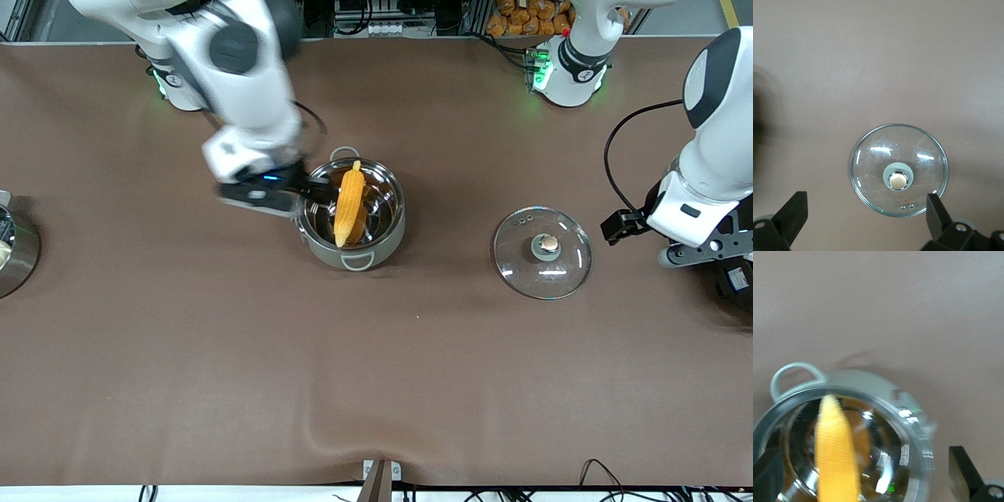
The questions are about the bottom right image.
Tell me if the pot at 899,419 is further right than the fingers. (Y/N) Y.
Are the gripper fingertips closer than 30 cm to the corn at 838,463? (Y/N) Y.
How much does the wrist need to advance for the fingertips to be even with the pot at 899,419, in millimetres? 174
